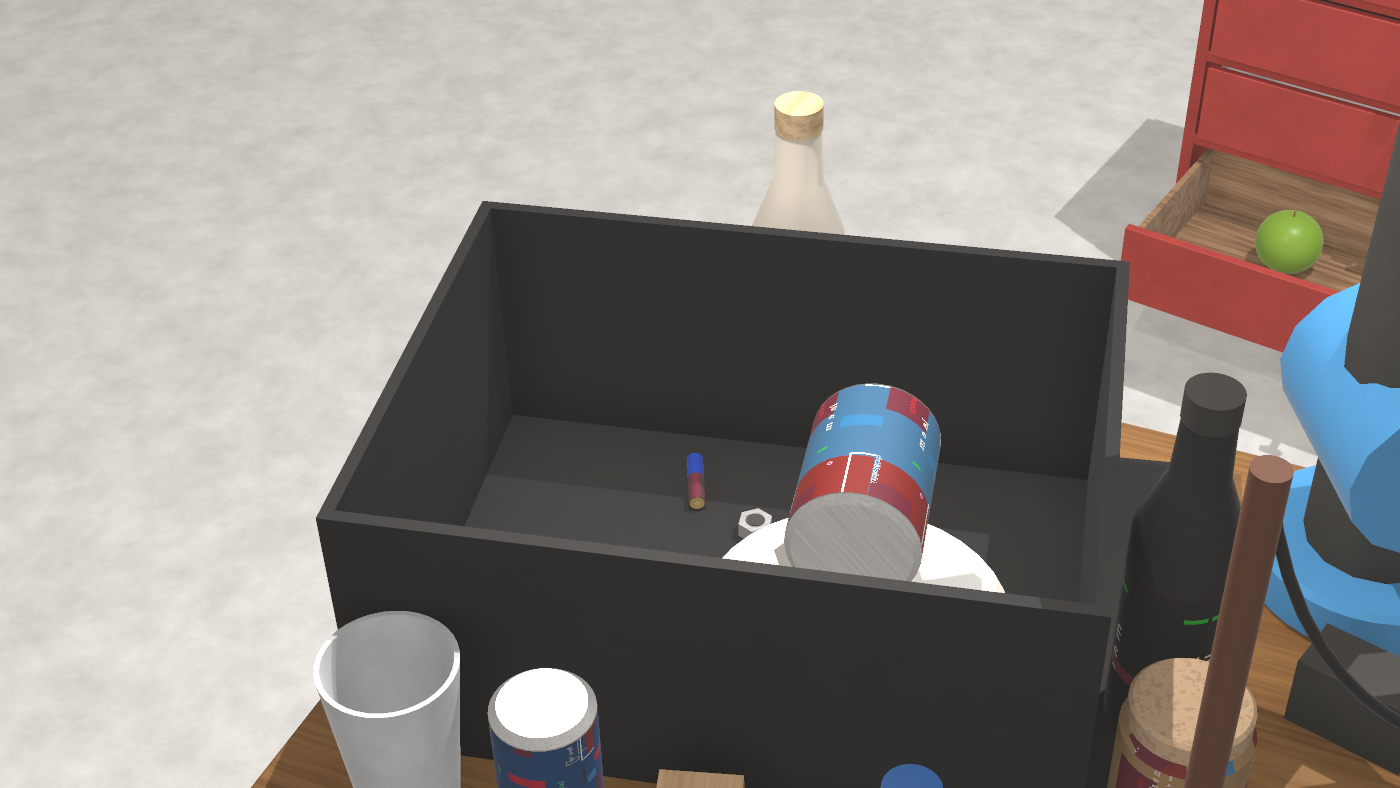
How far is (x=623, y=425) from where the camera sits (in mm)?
1301

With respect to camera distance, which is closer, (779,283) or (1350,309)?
(1350,309)

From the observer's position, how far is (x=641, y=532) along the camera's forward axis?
122.0 centimetres

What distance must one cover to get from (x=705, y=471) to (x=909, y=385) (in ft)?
0.476

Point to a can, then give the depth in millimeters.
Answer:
[865,485], 1018 millimeters

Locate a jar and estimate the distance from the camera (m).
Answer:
(1171, 727), 0.960 m

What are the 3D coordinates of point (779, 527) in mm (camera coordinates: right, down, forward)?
(49, 82, 1189)

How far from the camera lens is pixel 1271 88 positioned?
7.927 ft

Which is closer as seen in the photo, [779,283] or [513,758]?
[513,758]

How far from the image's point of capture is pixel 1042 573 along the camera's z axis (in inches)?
46.60

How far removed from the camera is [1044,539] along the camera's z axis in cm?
120.7

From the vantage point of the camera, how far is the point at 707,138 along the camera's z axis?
3041 millimetres

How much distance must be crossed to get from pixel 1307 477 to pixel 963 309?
239 mm

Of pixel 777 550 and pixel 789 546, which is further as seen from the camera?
pixel 777 550

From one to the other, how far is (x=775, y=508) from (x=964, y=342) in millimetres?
160

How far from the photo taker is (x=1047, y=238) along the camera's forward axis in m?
2.804

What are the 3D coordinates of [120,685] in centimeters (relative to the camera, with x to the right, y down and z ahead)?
(-64.6, 32.5, 215.9)

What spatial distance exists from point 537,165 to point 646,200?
20.0 centimetres

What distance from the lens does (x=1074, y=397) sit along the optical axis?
1211 mm
